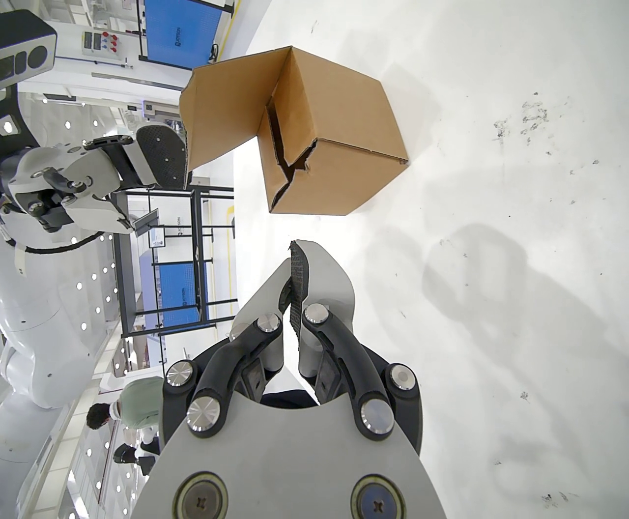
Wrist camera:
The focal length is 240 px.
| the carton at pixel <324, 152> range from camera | 14.0 centimeters |
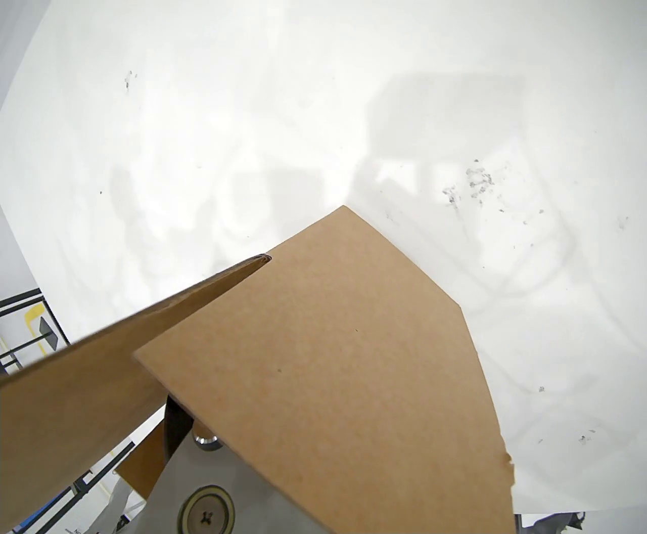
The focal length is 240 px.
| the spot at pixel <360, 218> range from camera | 14.8 centimeters |
